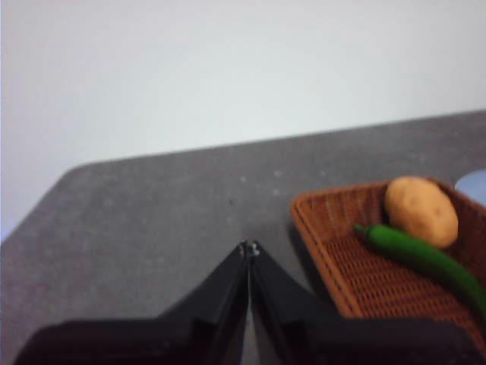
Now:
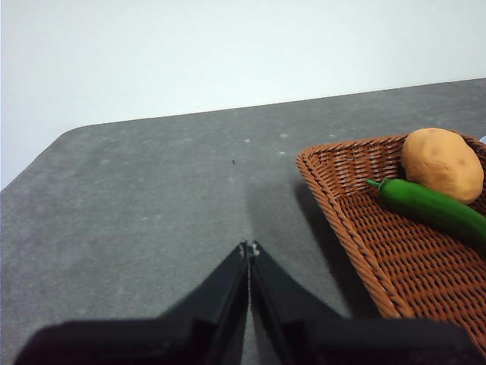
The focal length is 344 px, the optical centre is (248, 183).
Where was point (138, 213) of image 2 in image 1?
[142, 256]
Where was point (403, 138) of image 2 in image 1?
[386, 185]
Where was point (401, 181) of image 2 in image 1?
[384, 227]
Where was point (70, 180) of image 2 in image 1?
[76, 222]
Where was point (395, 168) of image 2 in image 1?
[379, 213]
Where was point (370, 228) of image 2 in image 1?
[357, 271]
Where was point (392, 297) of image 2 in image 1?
hidden
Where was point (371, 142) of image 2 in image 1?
[357, 188]
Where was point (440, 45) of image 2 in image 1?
[422, 83]
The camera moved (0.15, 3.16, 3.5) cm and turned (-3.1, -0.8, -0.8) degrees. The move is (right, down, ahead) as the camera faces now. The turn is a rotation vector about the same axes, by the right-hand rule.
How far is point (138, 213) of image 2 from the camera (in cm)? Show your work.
In image 1: (142, 256)
Lens distortion: small
Corrected for the turn = (142, 256) rotated by (3.1, 0.8, 0.8) degrees = (147, 235)
Shift in y = 235 - 213 = 22 px
Pixels from centre = 235 - 183 = 52 px
Depth = (focal length × move down - pixels from centre × move ahead) / shift = (344 × 3.16 - 52 × 3.5) / 22 = (1087.04 - 182) / 22 = 905.04 / 22 = 41.1 cm
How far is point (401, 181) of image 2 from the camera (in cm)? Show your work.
In image 1: (384, 227)
Lens distortion: small
Corrected for the turn = (384, 227) rotated by (3.1, 0.8, 0.8) degrees = (388, 210)
Shift in y = 210 - 181 = 29 px
Pixels from centre = 210 - 183 = 27 px
Depth = (focal length × move down - pixels from centre × move ahead) / shift = (344 × 3.16 - 27 × 3.5) / 29 = (1087.04 - 94.5) / 29 = 992.54 / 29 = 34.2 cm
